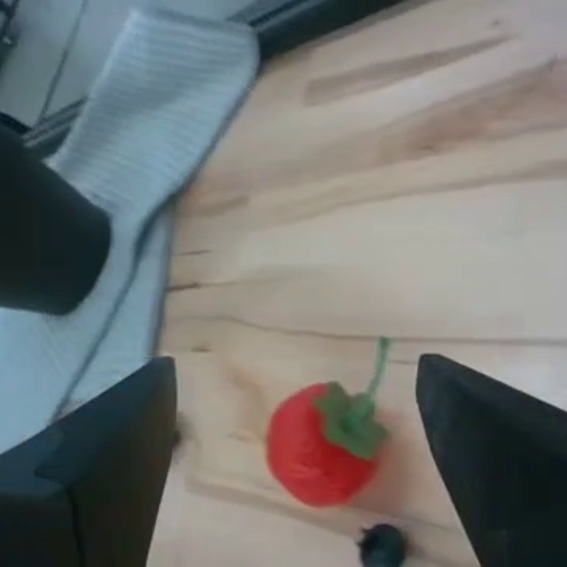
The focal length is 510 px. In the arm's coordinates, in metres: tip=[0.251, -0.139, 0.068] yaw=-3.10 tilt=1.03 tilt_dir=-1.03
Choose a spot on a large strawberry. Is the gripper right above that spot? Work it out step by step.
Large strawberry: pixel (326, 432)
Where the gripper would land: (444, 439)
Gap right in the picture ~ -0.025 m
Gap up in the picture ~ 0.000 m
Picture right, in the arm's axes = (cos(yaw), sin(yaw)) = (cos(-3.10), sin(-3.10)) = (-0.999, -0.042)
Picture up, in the arm's axes = (-sin(yaw), cos(yaw)) = (0.042, -0.999)
Move = gap right * picture right + gap up * picture up = -0.025 * (-0.999, -0.042) + 0.000 * (0.042, -0.999) = (0.025, 0.001) m
Goal = tip + move = (0.251, -0.139) + (0.025, 0.001) = (0.276, -0.138) m
Length of the move = sqrt(0.025**2 + 0.001**2) = 0.025 m
Lined up (within 0.02 m)? 0.025 >= 0.02, so no
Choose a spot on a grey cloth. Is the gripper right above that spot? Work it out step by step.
Grey cloth: pixel (35, 359)
Where the gripper would land: (444, 439)
Gap right in the picture ~ -0.269 m
Gap up in the picture ~ 0.086 m
Picture right, in the arm's axes = (cos(yaw), sin(yaw)) = (cos(-3.10), sin(-3.10)) = (-0.999, -0.042)
Picture up, in the arm's axes = (-sin(yaw), cos(yaw)) = (0.042, -0.999)
Move = gap right * picture right + gap up * picture up = -0.269 * (-0.999, -0.042) + 0.086 * (0.042, -0.999) = (0.272, -0.075) m
Goal = tip + move = (0.251, -0.139) + (0.272, -0.075) = (0.523, -0.214) m
Length of the move = sqrt(0.272**2 + (-0.075)**2) = 0.282 m
Lined up (within 0.02 m)? 0.282 >= 0.02, so no
